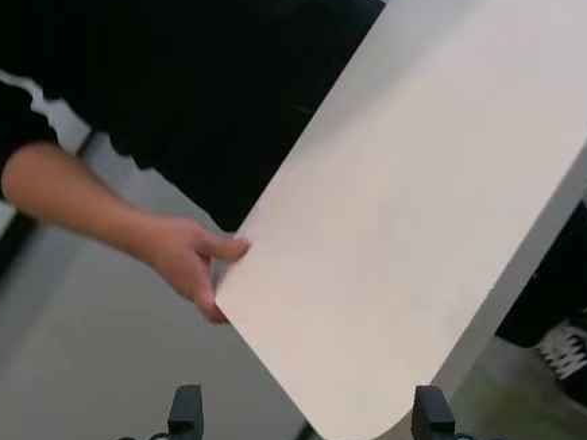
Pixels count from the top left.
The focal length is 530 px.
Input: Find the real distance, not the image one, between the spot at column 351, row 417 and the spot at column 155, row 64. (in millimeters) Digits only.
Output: 521
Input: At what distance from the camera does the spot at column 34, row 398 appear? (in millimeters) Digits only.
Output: 1310
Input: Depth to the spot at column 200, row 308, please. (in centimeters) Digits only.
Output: 53.3
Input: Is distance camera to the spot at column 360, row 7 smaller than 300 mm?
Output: No.
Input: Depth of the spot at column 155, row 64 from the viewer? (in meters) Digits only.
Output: 0.650
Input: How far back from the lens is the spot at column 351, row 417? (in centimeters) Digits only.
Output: 26.3
